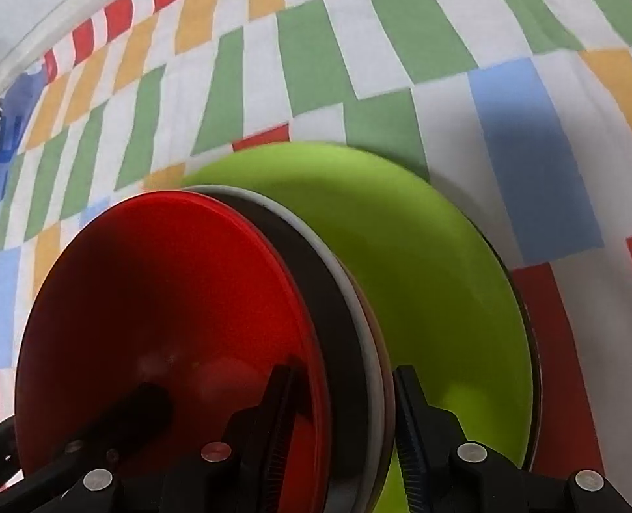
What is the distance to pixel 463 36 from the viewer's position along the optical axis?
189 mm

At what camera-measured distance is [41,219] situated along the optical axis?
0.919 ft

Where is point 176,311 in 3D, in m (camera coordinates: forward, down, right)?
(0.138, 0.020, -0.051)

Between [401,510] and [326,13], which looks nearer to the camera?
[401,510]

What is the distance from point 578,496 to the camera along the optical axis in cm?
5.4

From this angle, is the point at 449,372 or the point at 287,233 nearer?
the point at 287,233

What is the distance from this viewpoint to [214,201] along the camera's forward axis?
98mm

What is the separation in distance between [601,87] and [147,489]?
0.24 metres

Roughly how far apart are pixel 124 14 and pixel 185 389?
40.2 centimetres

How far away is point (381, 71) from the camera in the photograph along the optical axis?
0.20 m

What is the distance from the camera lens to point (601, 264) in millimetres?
132

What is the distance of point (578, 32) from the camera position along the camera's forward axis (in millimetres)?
166

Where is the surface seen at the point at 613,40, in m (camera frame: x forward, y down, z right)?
(0.157, -0.127, 0.167)

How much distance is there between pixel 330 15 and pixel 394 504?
27.0 cm

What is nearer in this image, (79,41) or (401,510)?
(401,510)

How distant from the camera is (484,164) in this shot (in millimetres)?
165

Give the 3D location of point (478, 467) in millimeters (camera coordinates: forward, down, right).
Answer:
(66, 41, 31)

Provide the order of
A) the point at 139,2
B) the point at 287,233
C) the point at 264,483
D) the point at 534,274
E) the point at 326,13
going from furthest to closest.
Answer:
1. the point at 139,2
2. the point at 326,13
3. the point at 534,274
4. the point at 287,233
5. the point at 264,483

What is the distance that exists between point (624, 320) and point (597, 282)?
0.02 m

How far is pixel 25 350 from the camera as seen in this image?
112 millimetres

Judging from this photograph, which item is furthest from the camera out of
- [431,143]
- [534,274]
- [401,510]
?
[431,143]

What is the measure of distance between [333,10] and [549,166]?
0.567 ft

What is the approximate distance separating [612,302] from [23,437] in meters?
0.23
